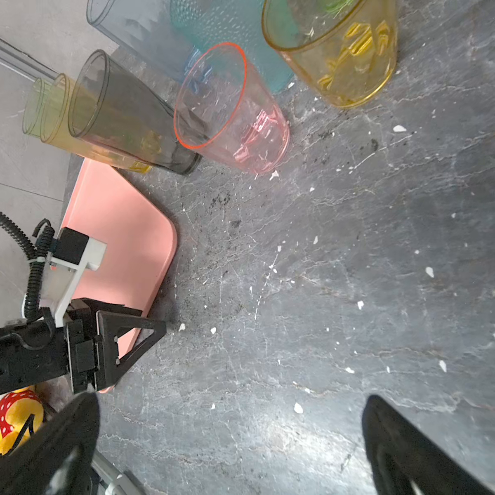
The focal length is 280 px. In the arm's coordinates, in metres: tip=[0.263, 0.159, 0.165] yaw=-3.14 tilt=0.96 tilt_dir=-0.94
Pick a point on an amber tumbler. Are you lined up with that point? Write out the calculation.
Amber tumbler: at (336, 38)
Spot straight below the gripper: (356, 361)
Gap right in the picture ≈ 0.034 m, after correcting for the viewing angle (in raw pixels, the point is left of the landing spot)
Gap up in the picture ≈ 0.182 m
Picture right, in the arm's axes = (cos(yaw), sin(yaw)) = (cos(-3.14), sin(-3.14)) = (-1.000, -0.002)
Picture up, in the arm's axes = (-sin(yaw), cos(yaw)) = (0.002, -1.000)
Move = gap right × picture right + gap up × picture up = 0.034 × (-1.000, -0.002) + 0.182 × (0.002, -1.000) = (-0.034, -0.182) m
New position = tip + move = (0.263, 0.159) + (-0.034, -0.182) = (0.229, -0.023) m
Distance to move = √((-0.034)² + (-0.182)²) = 0.185 m
Lined up (within 0.02 m)? 0.185 ≥ 0.02, so no
